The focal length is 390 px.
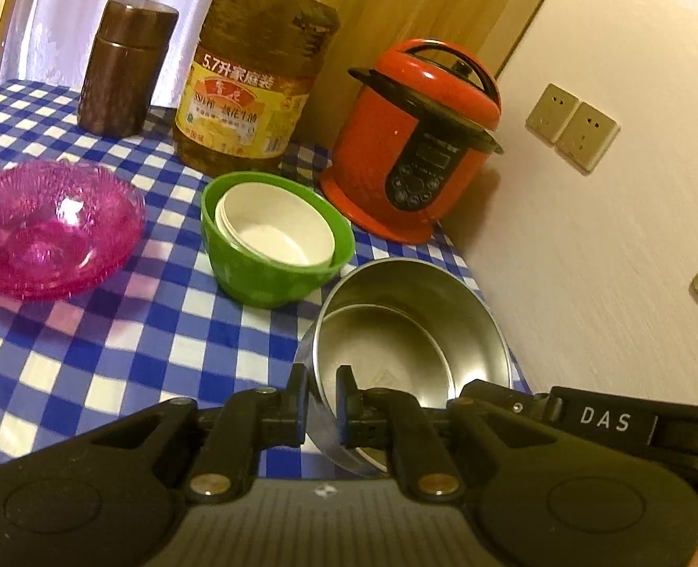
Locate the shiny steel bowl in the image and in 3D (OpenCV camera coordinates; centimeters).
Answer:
(387, 322), at (2.2, 2.3, 22.6)

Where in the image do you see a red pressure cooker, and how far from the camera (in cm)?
[413, 146], 46.7 cm

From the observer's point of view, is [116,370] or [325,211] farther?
[325,211]

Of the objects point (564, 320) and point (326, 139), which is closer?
point (564, 320)

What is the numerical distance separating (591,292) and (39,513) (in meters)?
0.52

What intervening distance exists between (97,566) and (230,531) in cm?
2.2

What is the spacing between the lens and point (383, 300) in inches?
8.77

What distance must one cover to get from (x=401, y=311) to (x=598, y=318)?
1.075 ft

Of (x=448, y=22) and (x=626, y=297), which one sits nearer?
(x=626, y=297)

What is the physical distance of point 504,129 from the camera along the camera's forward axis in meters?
0.61

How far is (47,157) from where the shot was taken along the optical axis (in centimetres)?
35.4

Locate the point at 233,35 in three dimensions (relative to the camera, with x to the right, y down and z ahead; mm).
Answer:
(-128, -285, 366)

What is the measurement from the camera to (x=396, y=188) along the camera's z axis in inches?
19.89

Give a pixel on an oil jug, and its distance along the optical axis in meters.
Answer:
[250, 79], 0.398 meters

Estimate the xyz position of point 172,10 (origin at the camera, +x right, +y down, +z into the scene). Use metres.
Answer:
(-0.232, -0.370, 0.390)

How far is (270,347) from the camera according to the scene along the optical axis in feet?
1.09

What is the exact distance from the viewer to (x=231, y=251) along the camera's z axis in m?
0.29

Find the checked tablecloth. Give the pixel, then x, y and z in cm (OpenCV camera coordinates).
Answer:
(74,354), at (-20.4, 5.4, 23.5)

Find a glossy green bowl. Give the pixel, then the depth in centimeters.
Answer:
(271, 271), 29.9 centimeters

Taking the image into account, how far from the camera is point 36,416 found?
0.613 ft

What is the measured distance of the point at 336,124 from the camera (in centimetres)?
66.0

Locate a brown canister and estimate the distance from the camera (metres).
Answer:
[124,65], 0.393 metres

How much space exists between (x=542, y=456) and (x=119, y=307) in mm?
318
